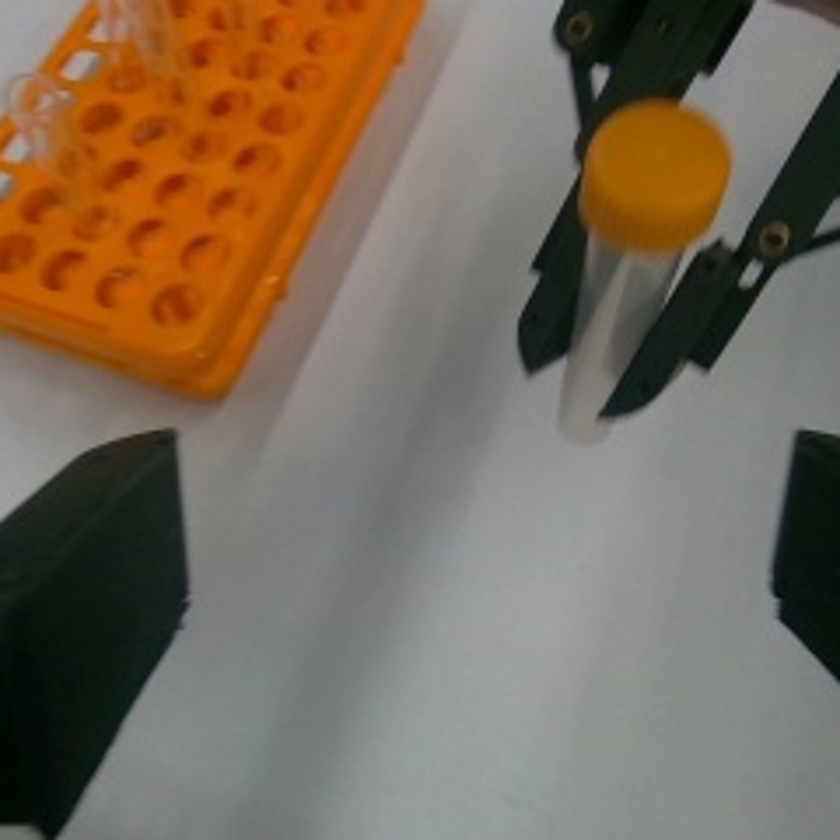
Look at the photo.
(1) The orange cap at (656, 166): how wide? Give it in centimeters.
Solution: 2.0 cm
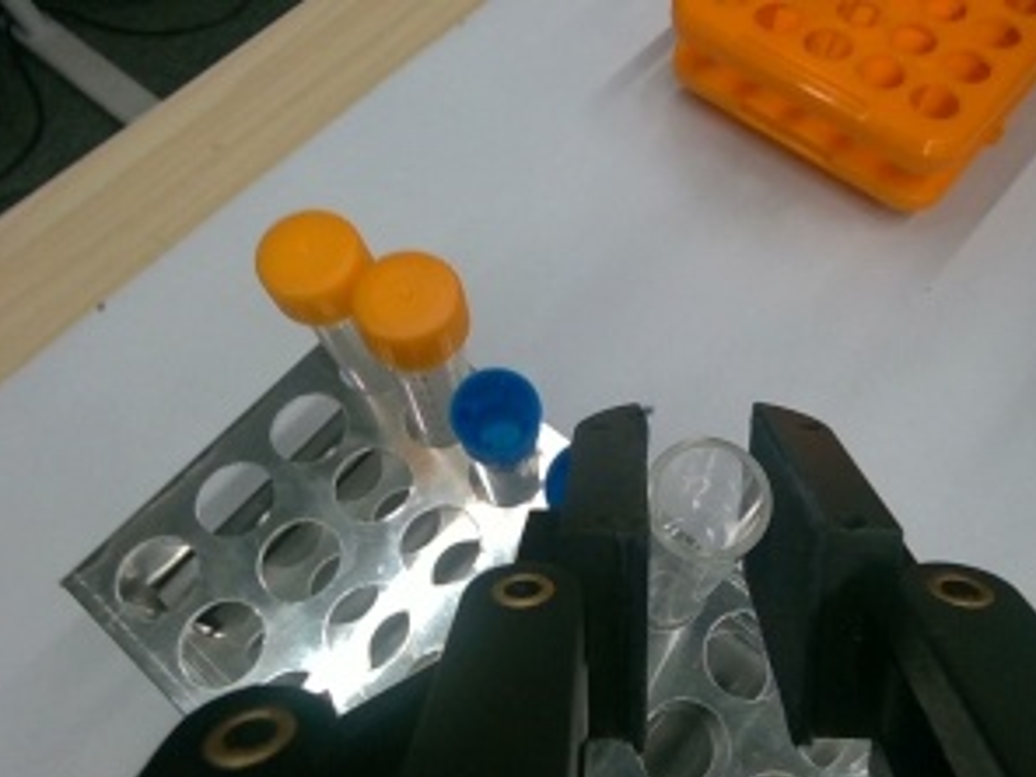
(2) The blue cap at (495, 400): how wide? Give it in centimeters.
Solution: 1.5 cm
